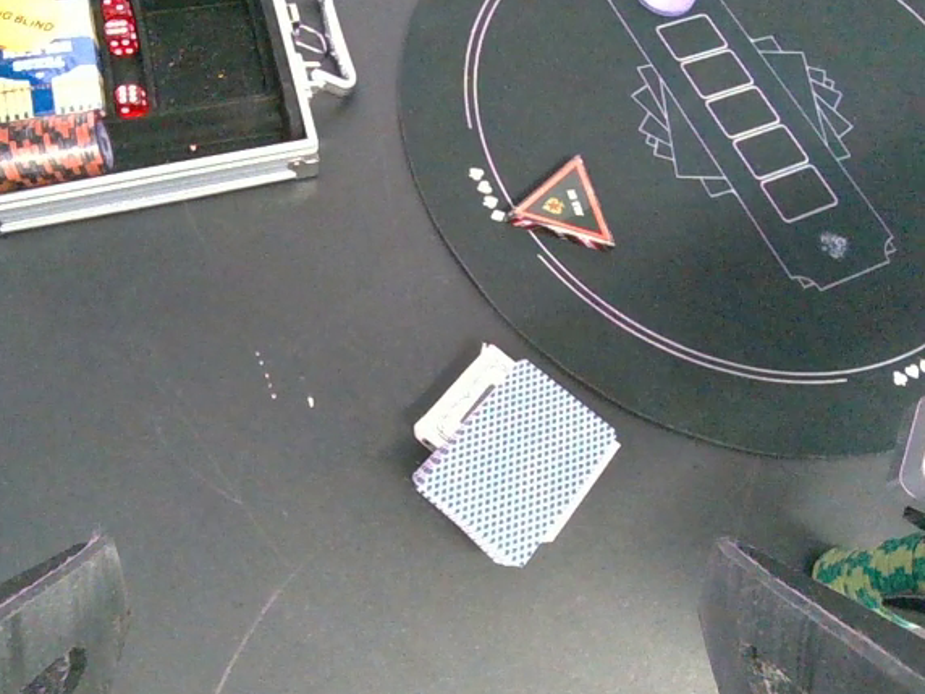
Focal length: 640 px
Question: relative position of the yellow button wrt fingertips in gripper coords
[centimetres] A rough figure will do.
Answer: left by 24, then up by 10, then forward by 36

Question: Along the approach axis only, how far from the fingertips to the red triangular marker? [centimetres] A rough figure will do. Just the number.
Answer: 33

Question: Must the jaws be moved left so they line up with the silver case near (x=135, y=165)?
Answer: Yes.

Question: How far away does the silver case sit from the point where this was shot? [centimetres] A rough figure will do. Just the number.
Answer: 37

Question: Self-check: in my camera frame, up or down to aim at the silver case?
Answer: up

Question: does the tool need to go right to center on the red triangular marker
Answer: Yes.

